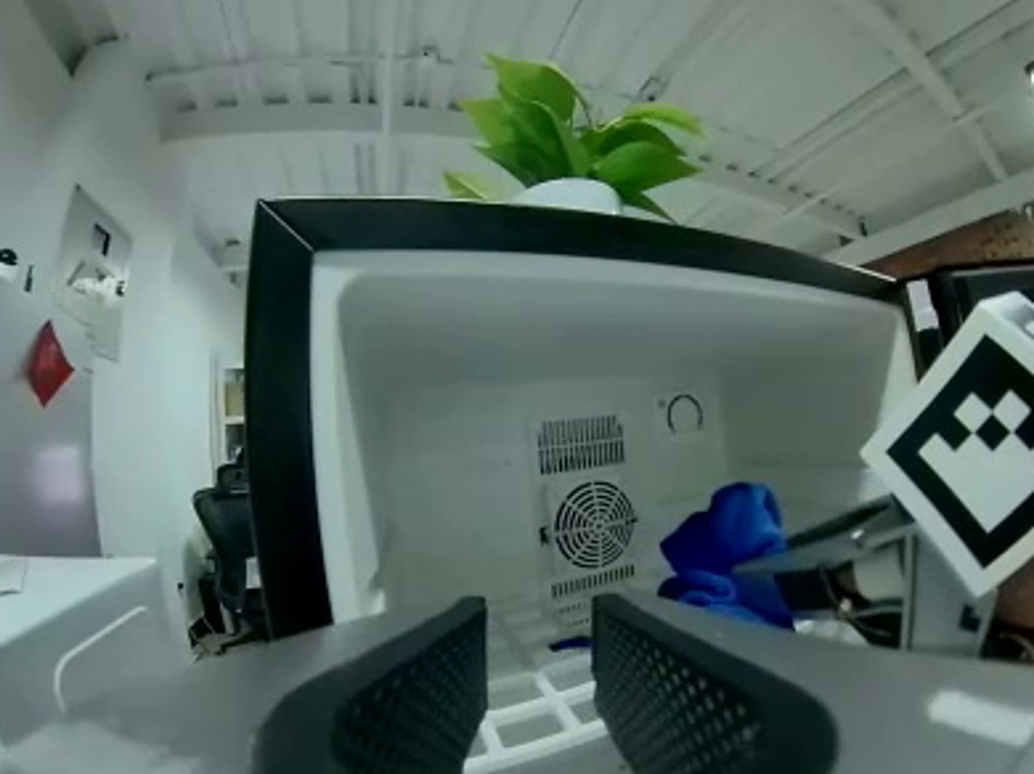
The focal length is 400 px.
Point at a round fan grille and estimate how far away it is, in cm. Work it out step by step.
Pixel: (592, 518)
Opposite edges: (564, 555), (624, 496)
Size in the image = √((624 - 564)² + (555 - 496)²) = 84 px
True size ≈ 7.8 cm
Depth = focal length × true size / size in the image = 400 × 7.8 / 84 = 37.1 cm
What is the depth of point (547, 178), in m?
0.287
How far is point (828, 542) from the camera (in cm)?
15.4
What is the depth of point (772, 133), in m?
2.188
